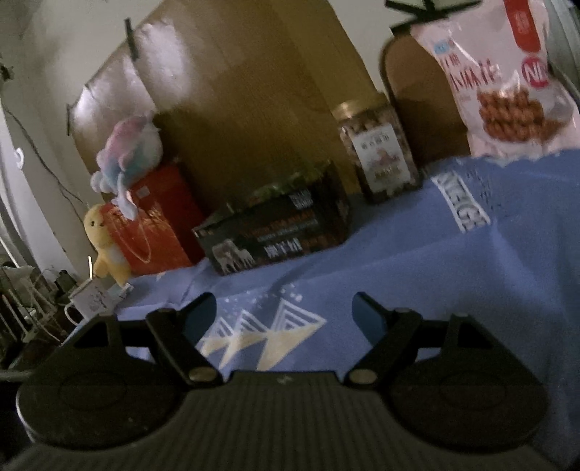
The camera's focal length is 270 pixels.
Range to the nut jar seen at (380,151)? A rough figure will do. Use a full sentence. The depth of the nut jar seen at (380,151) is 14 inches.
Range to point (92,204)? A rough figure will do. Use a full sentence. The depth of point (92,204) is 27 inches.
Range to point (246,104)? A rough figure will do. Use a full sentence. The depth of point (246,104) is 18 inches.
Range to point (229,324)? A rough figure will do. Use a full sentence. The depth of point (229,324) is 11 inches.
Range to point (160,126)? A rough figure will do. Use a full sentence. The depth of point (160,126) is 20 inches.
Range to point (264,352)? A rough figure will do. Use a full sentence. The depth of point (264,352) is 8 inches.
